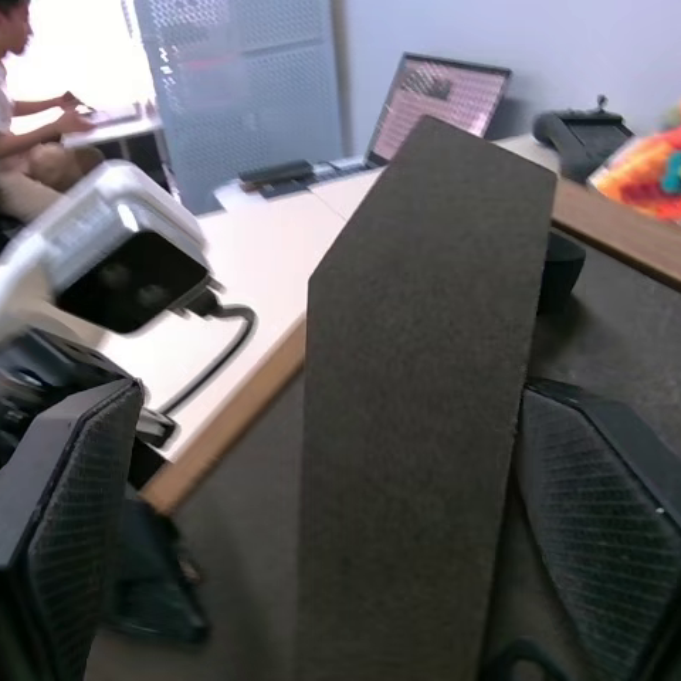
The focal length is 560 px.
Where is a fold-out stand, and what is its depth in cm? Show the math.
Location: (416, 410)
Edges: (305, 389), (516, 422)
Size in the image = sqrt((516 - 305)^2 + (422 - 389)^2) = 214 px
Real size ≈ 3.5 cm
Depth = focal length * real size / size in the image = 560 * 3.5 / 214 = 9.2 cm
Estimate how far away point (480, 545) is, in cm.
8.6
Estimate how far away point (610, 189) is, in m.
0.47
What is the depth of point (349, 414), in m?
0.09
